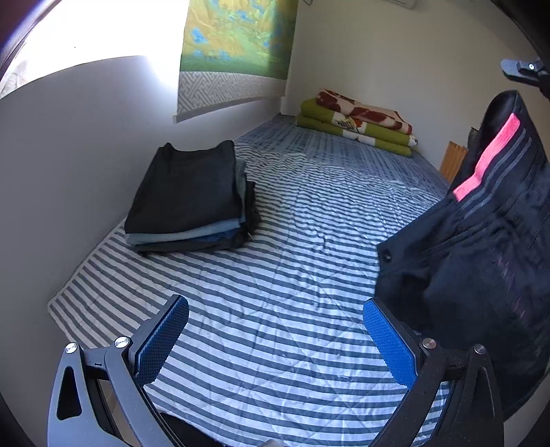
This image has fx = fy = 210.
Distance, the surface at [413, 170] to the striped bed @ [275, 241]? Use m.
1.196 m
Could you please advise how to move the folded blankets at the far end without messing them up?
Please support the stack from underneath and keep it level so the folds stay in place.
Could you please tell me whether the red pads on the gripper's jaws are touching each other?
The pads are blue, and they're apart.
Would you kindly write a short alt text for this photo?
A gripper reaches over a striped bed with a pile of folded dark fabric on it and a dark garment at the right.
